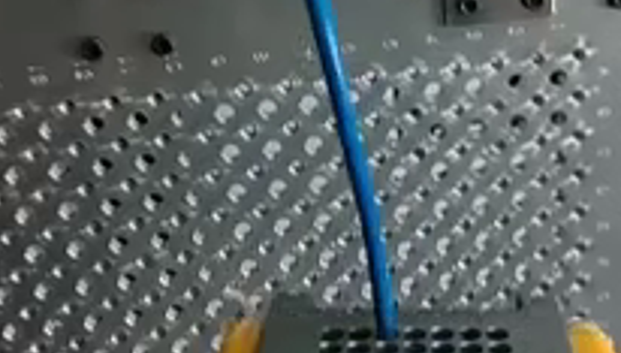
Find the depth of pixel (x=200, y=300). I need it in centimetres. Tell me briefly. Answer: Approximately 46.5 centimetres.
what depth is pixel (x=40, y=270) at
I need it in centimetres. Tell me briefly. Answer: 45.9 centimetres or so.
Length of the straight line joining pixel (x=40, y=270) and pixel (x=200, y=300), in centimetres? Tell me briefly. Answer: ~7.8 centimetres
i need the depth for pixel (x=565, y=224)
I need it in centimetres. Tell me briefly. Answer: 45.2 centimetres, roughly.
